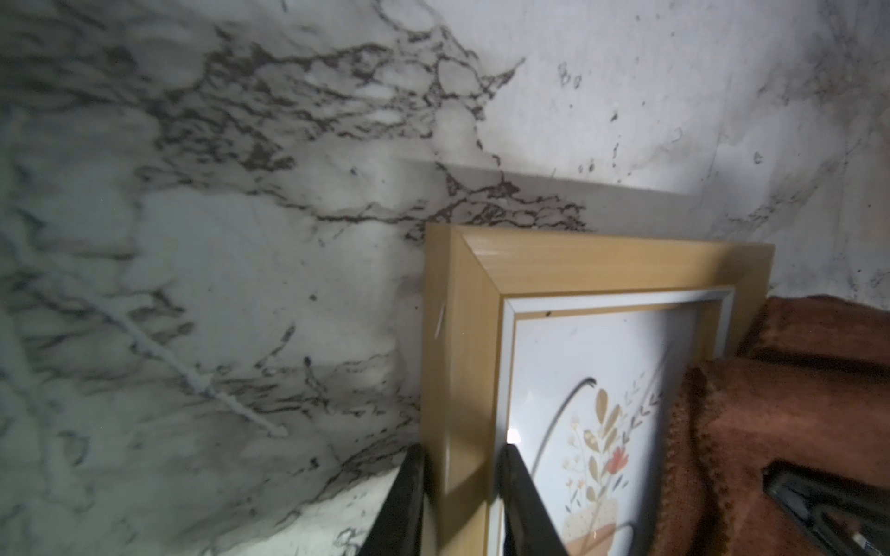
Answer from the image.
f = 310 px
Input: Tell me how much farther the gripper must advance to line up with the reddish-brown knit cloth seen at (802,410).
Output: 1.3cm
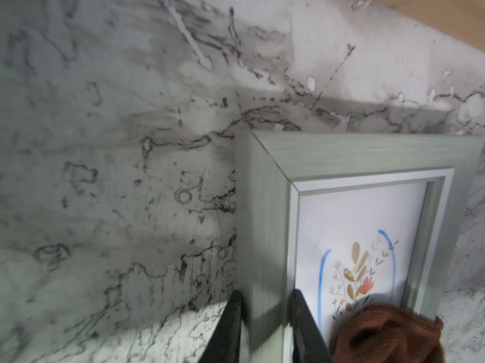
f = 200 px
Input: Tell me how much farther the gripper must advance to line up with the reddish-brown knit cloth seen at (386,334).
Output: 0.5cm
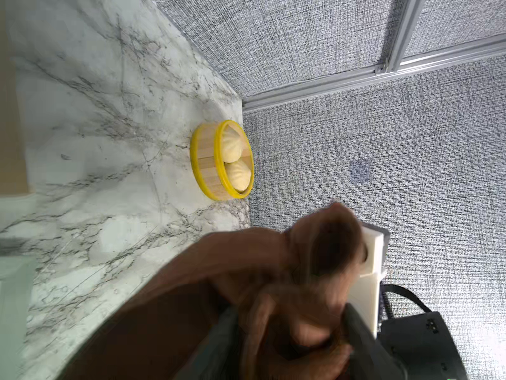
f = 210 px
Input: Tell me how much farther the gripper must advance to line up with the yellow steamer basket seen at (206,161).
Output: 32.1cm
